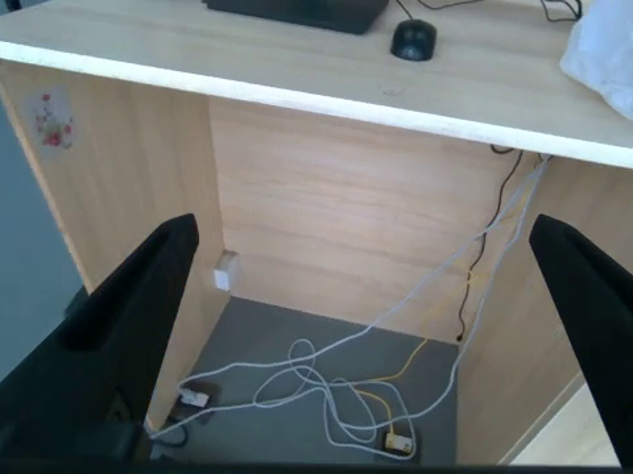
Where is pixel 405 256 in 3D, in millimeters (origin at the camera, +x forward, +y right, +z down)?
(1083, 225, 50)

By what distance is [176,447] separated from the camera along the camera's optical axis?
3.445ft

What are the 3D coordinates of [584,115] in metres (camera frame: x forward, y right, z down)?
(0.403, 0.256, -0.116)

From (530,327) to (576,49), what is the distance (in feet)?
1.59

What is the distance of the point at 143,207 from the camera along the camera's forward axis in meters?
0.79

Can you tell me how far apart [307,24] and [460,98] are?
0.790ft

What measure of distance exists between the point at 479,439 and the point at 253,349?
618mm

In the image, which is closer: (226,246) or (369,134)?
(369,134)

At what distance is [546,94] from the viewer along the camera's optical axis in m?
0.44

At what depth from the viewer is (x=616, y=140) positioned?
1.204 ft

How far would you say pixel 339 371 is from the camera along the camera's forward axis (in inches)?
46.43

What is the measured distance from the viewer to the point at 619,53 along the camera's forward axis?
41.6 centimetres

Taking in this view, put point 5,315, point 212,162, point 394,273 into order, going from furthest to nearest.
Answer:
1. point 5,315
2. point 394,273
3. point 212,162

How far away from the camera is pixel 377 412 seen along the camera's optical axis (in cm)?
110.6

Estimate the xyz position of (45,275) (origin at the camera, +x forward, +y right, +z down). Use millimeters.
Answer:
(1395, -843, 123)

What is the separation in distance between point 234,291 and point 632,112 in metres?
1.10

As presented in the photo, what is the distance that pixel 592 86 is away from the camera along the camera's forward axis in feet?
1.47

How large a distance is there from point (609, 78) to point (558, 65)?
93mm

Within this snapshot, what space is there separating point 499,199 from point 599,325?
2.917 feet

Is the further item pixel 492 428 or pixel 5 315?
pixel 5 315

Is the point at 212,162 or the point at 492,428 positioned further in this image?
the point at 212,162

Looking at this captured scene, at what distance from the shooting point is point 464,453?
3.264 ft

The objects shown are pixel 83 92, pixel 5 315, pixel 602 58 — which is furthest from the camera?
pixel 5 315
